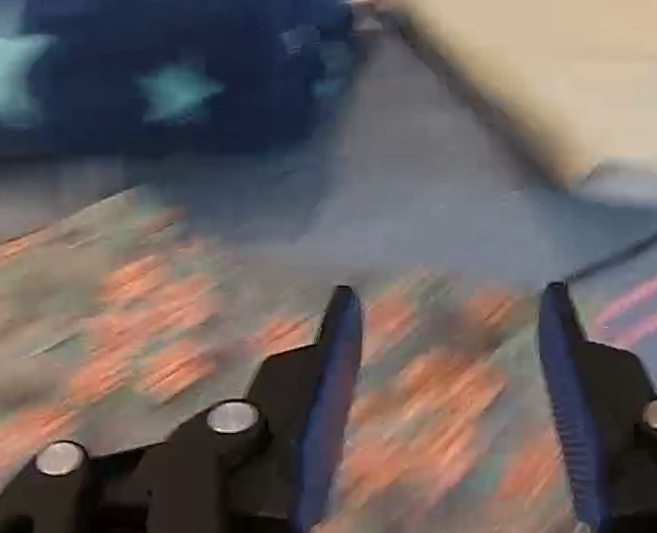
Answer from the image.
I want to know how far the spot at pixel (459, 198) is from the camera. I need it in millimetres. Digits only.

264

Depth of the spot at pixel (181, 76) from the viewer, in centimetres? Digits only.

22.2

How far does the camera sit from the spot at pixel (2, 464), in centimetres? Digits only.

19.5

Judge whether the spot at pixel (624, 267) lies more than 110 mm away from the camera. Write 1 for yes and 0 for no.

1

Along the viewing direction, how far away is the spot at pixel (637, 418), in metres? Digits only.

0.077

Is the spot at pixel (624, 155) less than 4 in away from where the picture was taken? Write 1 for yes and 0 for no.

0

